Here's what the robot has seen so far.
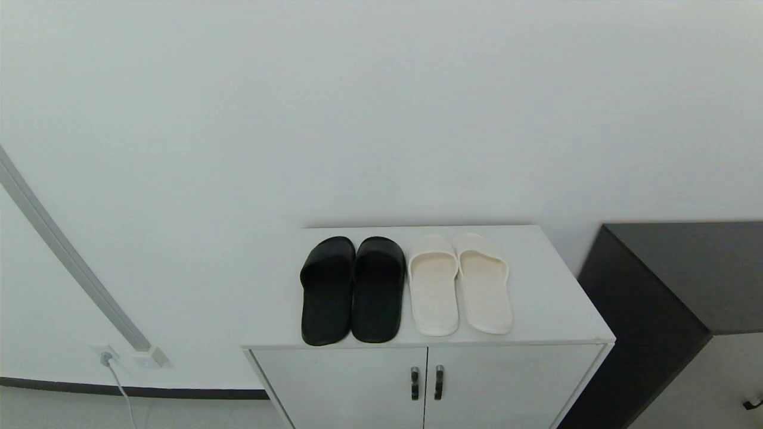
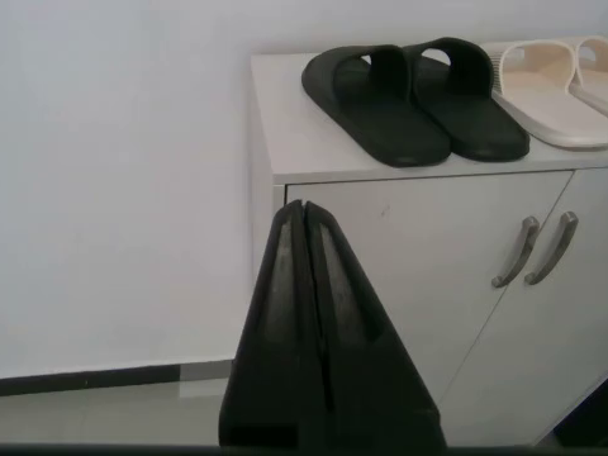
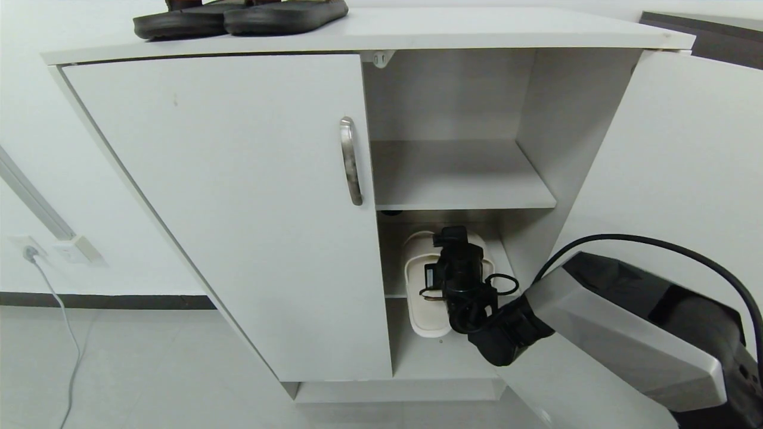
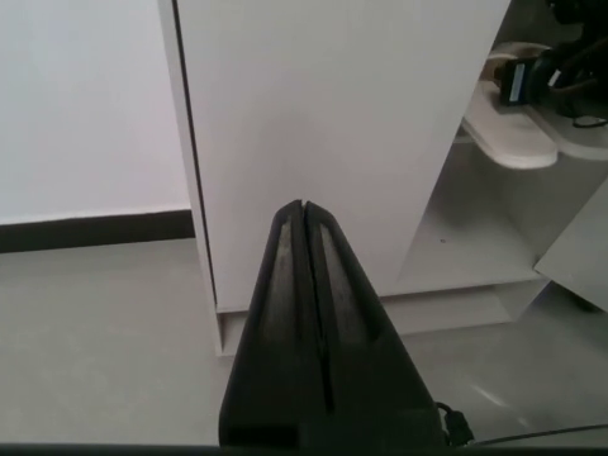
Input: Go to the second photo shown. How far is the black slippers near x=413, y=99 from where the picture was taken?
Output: From where the picture was taken, the black slippers near x=413, y=99 are about 367 mm away.
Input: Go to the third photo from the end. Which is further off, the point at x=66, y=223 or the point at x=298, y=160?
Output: Out of the point at x=66, y=223 and the point at x=298, y=160, the one further from the camera is the point at x=66, y=223.
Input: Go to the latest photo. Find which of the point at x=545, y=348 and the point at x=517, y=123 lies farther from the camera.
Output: Between the point at x=545, y=348 and the point at x=517, y=123, the greater distance from the camera belongs to the point at x=545, y=348.
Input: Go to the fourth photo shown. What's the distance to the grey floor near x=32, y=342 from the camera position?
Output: Judging by eye, the grey floor near x=32, y=342 is 585 mm from the camera.
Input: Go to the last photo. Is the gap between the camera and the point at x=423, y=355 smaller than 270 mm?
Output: no
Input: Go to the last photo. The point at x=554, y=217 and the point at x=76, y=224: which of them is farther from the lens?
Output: Between the point at x=554, y=217 and the point at x=76, y=224, the more distant from the lens is the point at x=76, y=224.
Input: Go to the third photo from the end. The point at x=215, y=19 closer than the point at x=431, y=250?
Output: no
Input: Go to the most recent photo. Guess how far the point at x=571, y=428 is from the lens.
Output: Looking through the camera, the point at x=571, y=428 is about 612 mm away.
